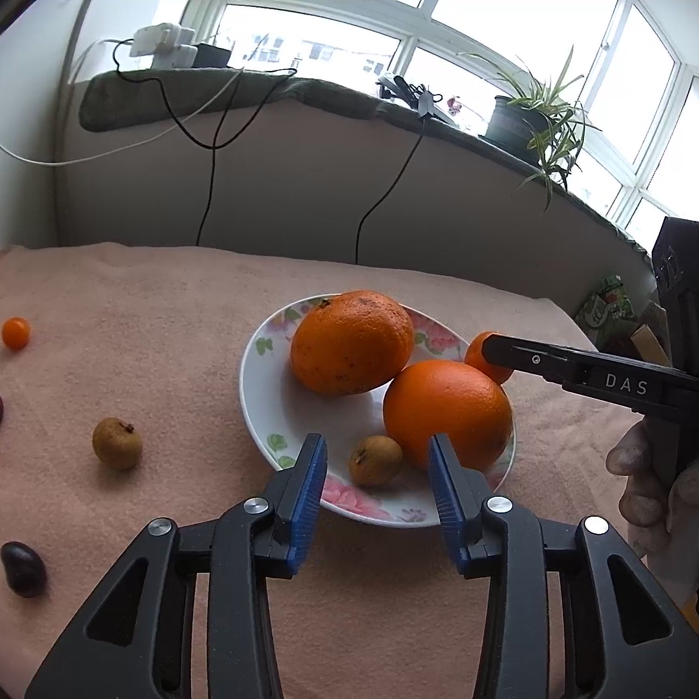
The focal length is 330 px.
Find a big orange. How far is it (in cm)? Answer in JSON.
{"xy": [436, 397], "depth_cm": 16.2}
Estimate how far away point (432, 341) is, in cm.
26.2
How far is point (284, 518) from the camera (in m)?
0.07
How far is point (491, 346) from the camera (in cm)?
19.6
